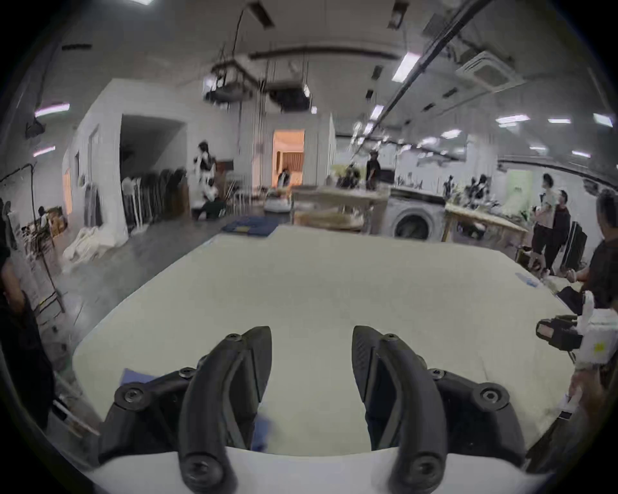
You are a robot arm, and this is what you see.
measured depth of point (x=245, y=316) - 39.6 centimetres
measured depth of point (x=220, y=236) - 86.5 centimetres
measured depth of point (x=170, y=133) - 338.6 centimetres
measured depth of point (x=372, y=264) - 71.0 centimetres
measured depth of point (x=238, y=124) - 498.4 centimetres
